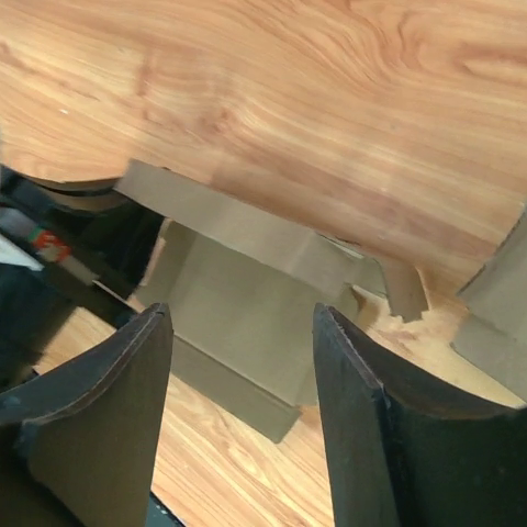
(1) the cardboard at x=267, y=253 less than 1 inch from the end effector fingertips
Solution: nope
